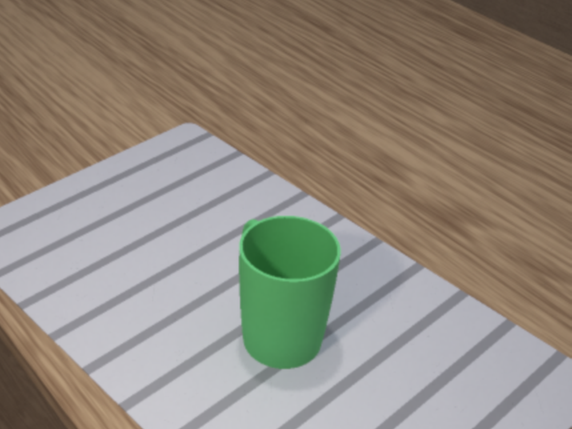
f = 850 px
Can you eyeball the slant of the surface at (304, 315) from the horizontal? 87°
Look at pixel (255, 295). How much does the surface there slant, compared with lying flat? 88°
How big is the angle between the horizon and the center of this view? 38°
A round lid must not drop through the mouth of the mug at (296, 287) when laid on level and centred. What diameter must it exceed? 3.3 inches
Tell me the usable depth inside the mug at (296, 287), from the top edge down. 4.4 inches
